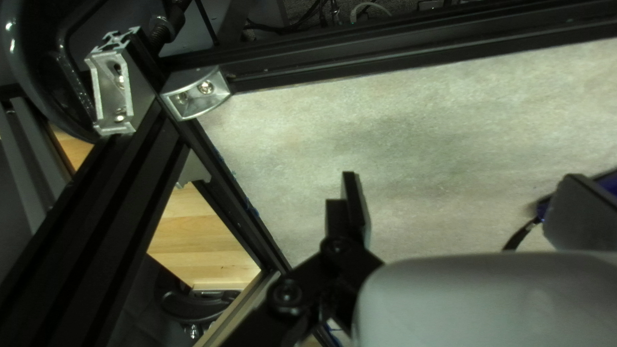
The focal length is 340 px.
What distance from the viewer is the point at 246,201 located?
285 mm

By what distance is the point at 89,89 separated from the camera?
0.187 m

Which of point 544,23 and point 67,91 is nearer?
point 544,23

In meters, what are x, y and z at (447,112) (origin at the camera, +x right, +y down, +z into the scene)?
(0.080, -0.036, 0.200)

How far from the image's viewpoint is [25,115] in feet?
0.752

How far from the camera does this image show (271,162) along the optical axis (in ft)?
0.812

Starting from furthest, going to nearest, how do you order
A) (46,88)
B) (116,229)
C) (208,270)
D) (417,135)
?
1. (208,270)
2. (417,135)
3. (46,88)
4. (116,229)

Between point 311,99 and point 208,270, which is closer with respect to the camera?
point 311,99

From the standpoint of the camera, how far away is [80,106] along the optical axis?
0.620 feet

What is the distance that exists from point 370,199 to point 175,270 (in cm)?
27.5

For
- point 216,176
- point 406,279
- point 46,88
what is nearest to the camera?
point 406,279

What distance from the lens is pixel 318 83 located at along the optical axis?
19.2cm

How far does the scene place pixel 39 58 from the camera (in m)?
0.172

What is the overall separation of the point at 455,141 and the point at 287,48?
0.118 m

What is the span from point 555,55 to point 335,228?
5.62 inches

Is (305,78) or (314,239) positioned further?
(314,239)

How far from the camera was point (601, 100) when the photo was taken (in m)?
0.186

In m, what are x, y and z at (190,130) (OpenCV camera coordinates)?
(-0.071, -0.026, 0.207)

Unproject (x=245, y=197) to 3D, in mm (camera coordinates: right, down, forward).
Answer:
(-51, 20, 284)

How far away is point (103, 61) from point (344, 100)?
123 mm

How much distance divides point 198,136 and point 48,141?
4.86 inches

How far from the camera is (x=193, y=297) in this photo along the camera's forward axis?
0.457 metres
